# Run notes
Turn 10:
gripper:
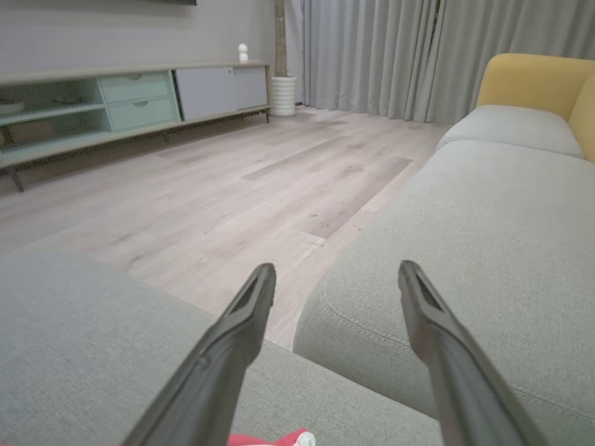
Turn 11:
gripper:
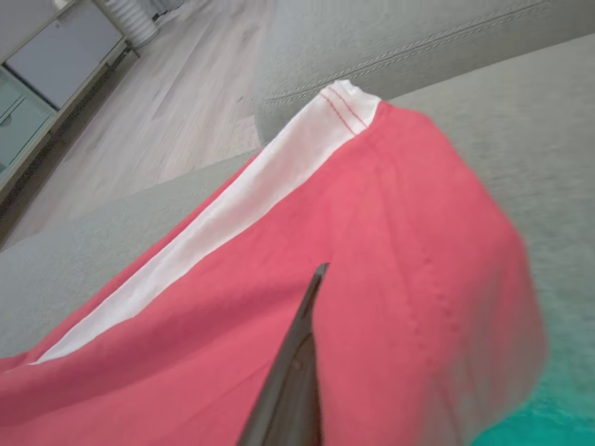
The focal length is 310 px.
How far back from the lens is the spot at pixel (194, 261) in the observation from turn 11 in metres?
0.15
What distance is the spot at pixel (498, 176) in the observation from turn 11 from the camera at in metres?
0.12
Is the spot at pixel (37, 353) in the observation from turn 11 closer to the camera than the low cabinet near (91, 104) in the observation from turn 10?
yes
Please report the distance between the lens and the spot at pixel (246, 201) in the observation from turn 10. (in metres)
1.47
